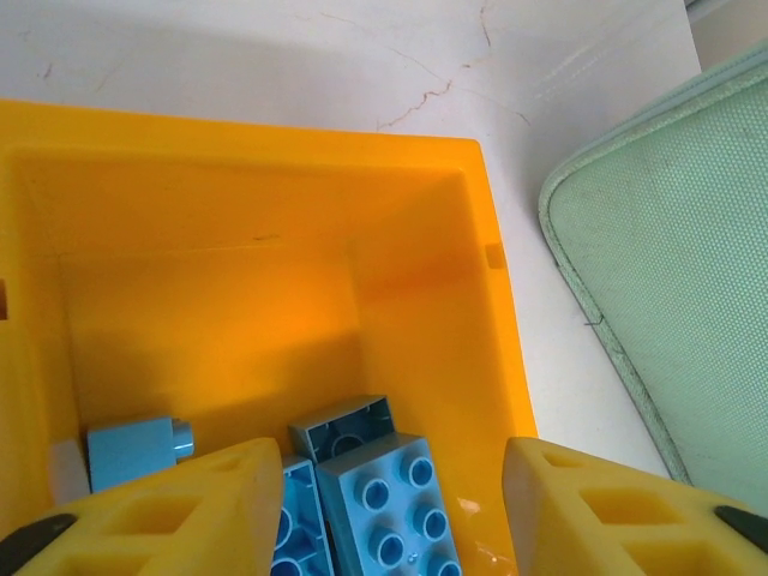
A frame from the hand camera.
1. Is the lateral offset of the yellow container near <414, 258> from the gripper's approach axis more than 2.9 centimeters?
No.
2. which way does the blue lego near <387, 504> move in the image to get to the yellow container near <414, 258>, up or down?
up
